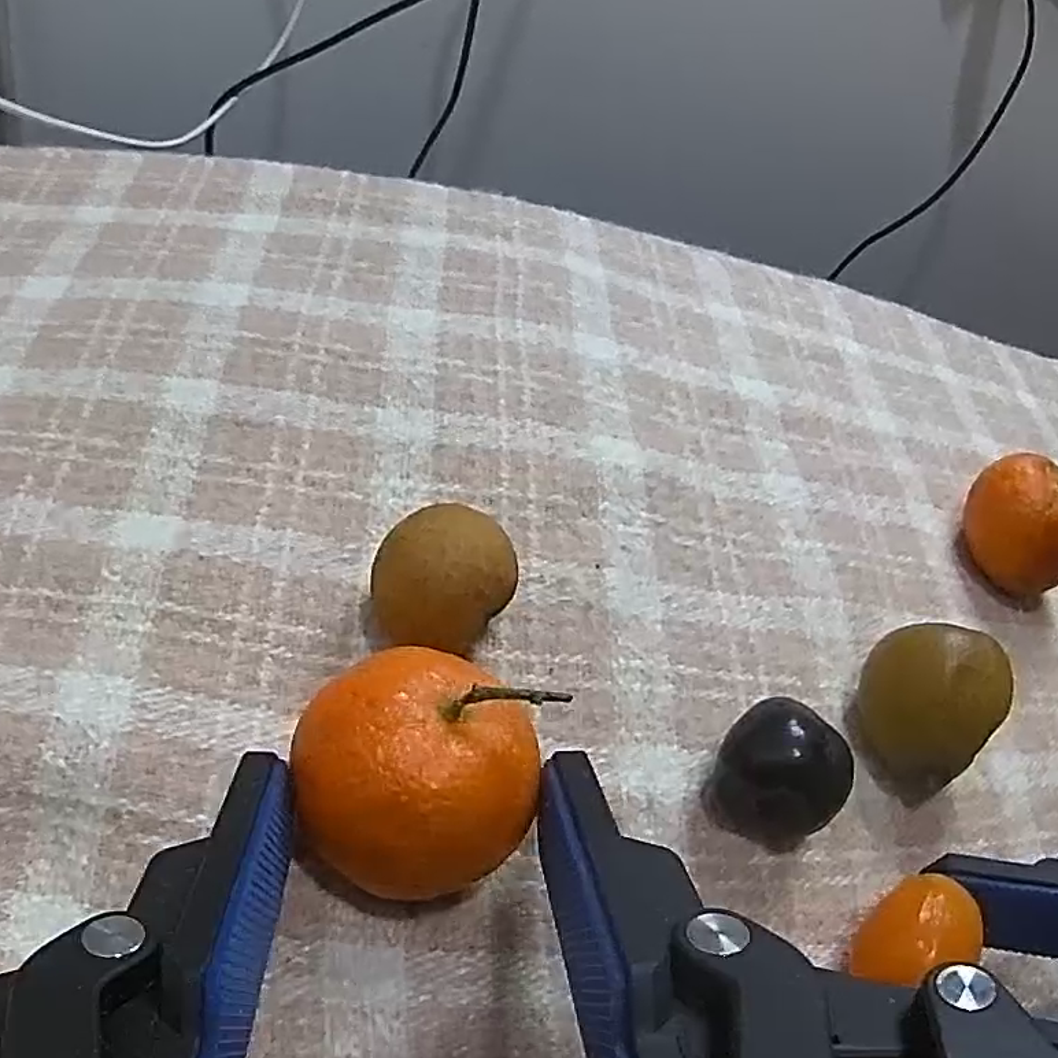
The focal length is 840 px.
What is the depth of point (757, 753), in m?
0.130
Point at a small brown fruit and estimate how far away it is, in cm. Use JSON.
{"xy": [443, 573], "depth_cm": 13.8}
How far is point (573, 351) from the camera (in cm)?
21.0
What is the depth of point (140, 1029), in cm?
6.8
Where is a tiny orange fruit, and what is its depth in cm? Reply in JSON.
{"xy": [1021, 506], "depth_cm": 17.6}
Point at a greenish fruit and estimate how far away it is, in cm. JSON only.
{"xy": [929, 685], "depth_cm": 13.8}
